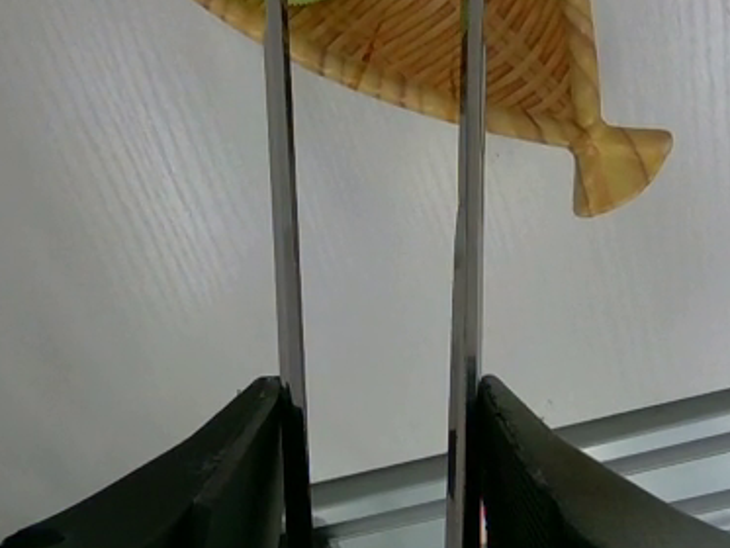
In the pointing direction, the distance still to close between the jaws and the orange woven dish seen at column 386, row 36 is 4.4 in.
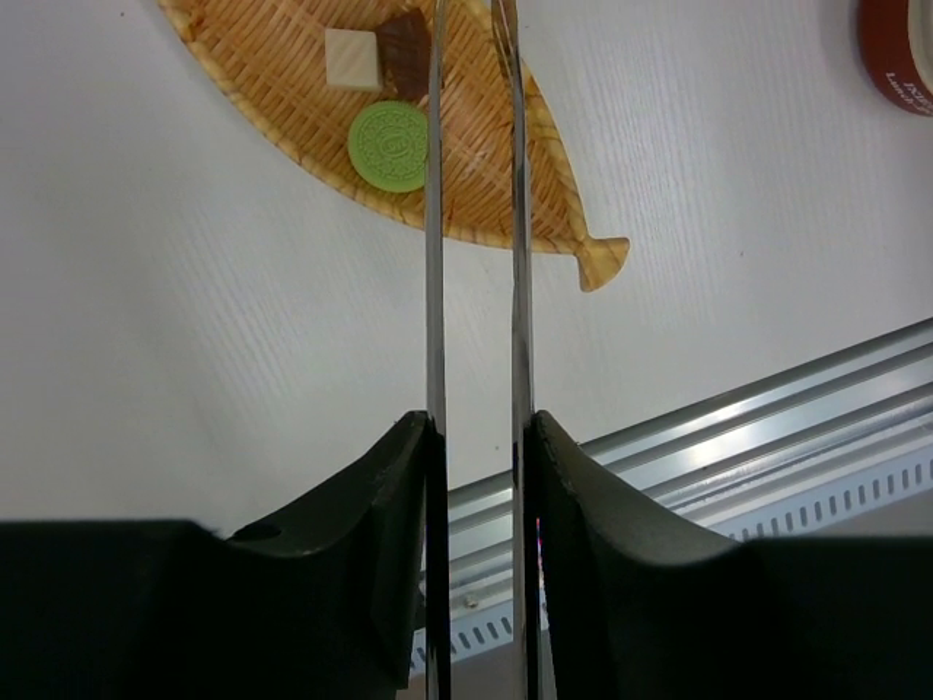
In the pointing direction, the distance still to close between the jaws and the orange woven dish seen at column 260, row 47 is 7.5 in.
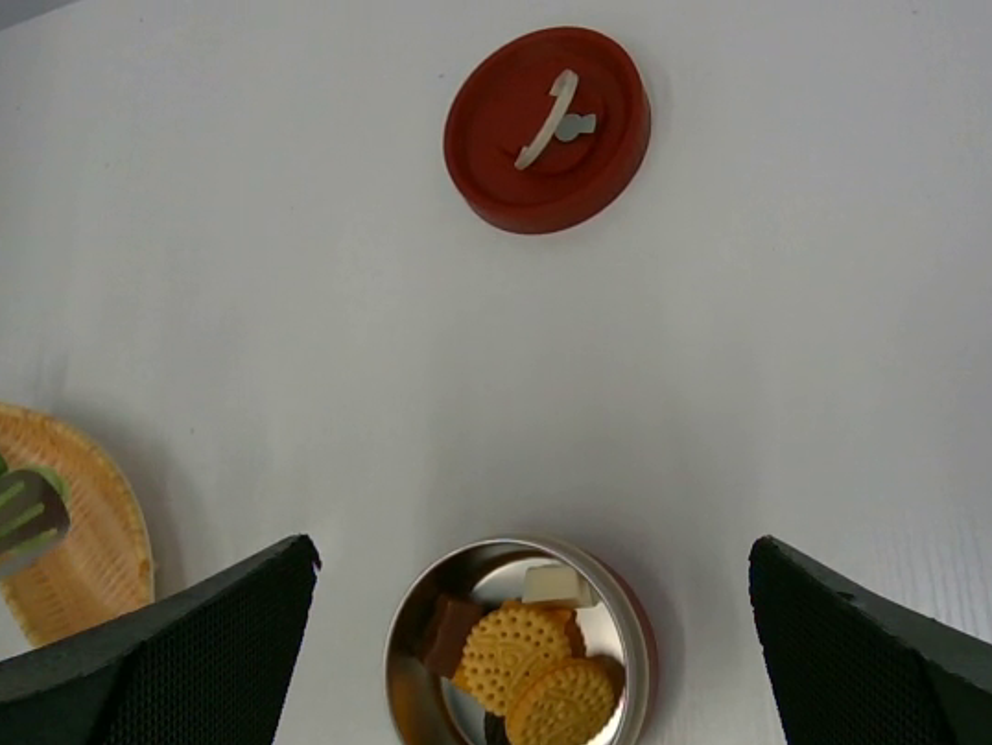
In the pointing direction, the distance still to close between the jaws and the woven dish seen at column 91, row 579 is 5.6 in.
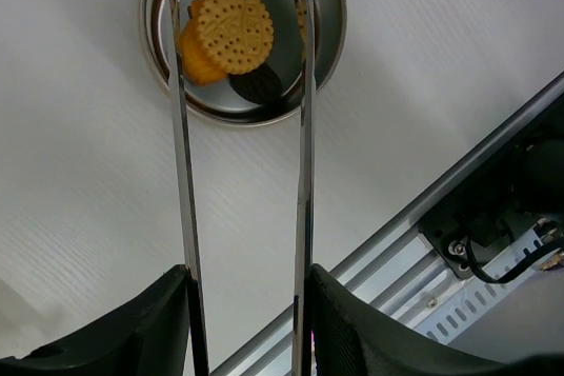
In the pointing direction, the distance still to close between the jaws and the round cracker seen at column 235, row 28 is 6.1 in.
